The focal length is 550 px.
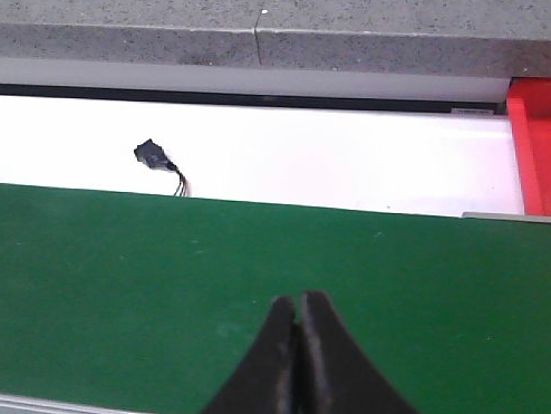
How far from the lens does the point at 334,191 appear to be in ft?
1.55

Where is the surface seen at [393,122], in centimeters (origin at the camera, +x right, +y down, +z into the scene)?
(11.2, -8.0, 51.6)

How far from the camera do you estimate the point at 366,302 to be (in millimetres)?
328

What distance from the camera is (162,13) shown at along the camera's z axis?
0.49m

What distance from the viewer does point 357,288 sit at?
0.33 meters

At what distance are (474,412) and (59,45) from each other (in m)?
0.46

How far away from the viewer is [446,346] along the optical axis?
0.31 metres

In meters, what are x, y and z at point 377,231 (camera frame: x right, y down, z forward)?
(0.067, 0.016, 0.357)

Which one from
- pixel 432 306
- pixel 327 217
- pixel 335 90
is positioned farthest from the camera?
pixel 335 90

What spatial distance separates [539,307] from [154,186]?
0.32m

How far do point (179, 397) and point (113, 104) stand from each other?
1.164 ft

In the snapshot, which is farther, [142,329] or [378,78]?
[378,78]

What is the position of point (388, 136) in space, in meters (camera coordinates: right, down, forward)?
(0.105, -0.065, 0.505)

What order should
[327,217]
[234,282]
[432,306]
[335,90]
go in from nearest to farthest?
[432,306] → [234,282] → [327,217] → [335,90]

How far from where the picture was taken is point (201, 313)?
33.5cm

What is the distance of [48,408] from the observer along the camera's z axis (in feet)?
1.03

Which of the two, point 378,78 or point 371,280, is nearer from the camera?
point 371,280

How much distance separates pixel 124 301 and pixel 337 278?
5.18 inches

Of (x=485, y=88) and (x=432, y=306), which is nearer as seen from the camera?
(x=432, y=306)

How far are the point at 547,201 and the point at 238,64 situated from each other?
28.9 cm

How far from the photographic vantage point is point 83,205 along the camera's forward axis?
39.3cm

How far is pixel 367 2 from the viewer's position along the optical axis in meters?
0.48
